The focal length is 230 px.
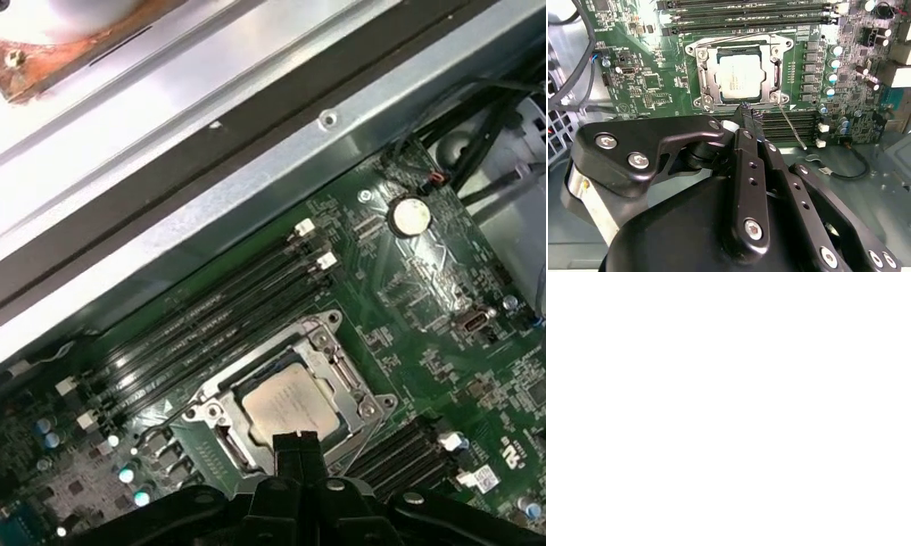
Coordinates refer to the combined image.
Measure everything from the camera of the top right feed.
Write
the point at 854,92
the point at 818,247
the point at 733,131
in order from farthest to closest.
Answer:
the point at 854,92 > the point at 733,131 > the point at 818,247

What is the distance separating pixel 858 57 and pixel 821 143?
94 mm

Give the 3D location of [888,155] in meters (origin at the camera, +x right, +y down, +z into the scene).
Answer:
(0.151, 0.020, 0.210)

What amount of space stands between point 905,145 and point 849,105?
2.58 inches

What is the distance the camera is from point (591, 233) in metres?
0.188

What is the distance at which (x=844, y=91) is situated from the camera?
23.5cm

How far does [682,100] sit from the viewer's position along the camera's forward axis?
245 millimetres

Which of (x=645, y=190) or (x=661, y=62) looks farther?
(x=661, y=62)

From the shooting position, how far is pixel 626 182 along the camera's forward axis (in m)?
0.066

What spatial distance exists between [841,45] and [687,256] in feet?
0.743

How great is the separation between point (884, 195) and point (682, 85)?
0.220m

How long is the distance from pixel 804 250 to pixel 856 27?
0.212 m

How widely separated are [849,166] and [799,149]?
5.7 cm

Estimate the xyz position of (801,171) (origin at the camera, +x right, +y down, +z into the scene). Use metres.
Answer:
(0.037, 0.019, 0.113)

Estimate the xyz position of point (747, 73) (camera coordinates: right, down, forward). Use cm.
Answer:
(1.9, -6.0, 21.9)

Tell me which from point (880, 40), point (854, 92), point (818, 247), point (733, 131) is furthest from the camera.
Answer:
point (854, 92)

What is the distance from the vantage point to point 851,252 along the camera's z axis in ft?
0.267

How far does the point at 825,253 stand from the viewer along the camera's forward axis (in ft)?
0.211

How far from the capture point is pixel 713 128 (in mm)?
109

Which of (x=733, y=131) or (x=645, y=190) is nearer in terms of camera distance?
(x=645, y=190)

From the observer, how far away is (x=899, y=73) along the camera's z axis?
195 mm

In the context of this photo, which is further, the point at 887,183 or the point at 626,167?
the point at 887,183

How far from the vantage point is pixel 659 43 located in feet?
0.707
